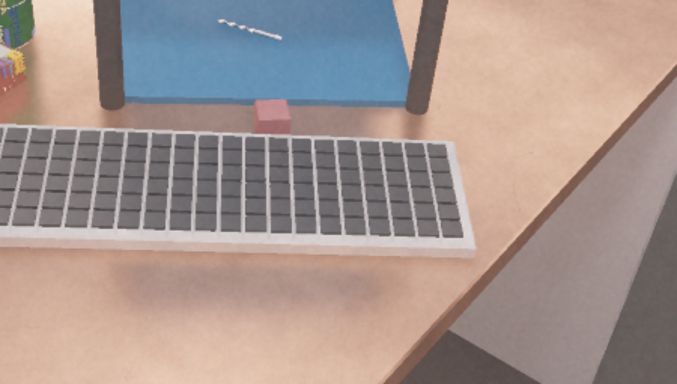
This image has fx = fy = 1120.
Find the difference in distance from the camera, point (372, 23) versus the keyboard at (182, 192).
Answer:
21.9 cm
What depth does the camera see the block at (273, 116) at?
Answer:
93.5 cm
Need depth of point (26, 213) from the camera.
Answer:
83.7 cm
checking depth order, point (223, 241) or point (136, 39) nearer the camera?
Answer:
Point (223, 241)
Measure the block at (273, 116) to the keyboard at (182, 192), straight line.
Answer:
11.2 cm
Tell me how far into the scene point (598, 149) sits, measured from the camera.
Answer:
99.2 cm
